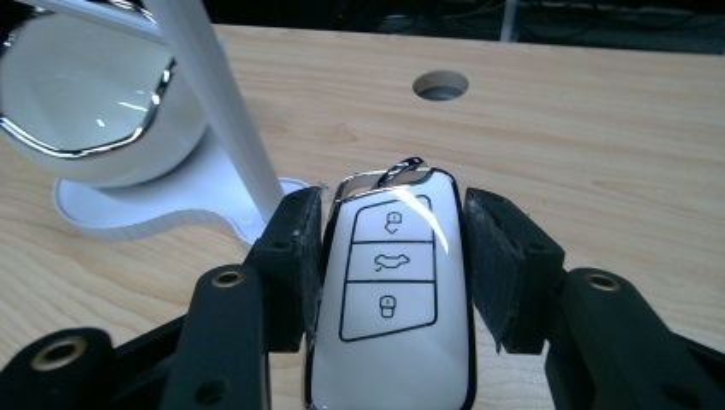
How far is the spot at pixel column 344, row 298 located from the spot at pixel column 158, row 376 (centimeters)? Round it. ~4 centimetres
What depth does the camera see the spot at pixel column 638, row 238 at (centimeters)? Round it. ~21 centimetres
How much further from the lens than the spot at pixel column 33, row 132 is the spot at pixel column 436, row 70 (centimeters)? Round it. ~11 centimetres
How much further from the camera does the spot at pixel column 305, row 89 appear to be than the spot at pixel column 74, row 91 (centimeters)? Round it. ~9 centimetres
